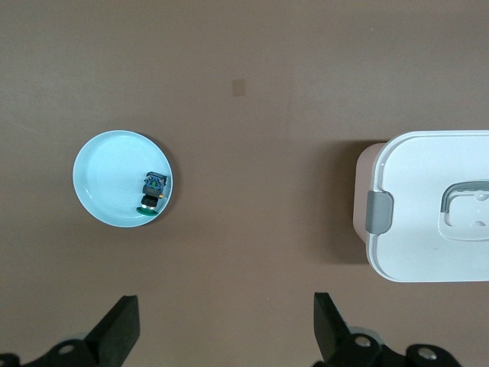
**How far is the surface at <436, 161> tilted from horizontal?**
4°

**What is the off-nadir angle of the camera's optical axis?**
10°

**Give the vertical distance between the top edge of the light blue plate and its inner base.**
13 mm

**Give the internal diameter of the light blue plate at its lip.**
173 mm

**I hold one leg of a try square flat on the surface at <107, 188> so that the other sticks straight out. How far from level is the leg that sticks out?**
89°

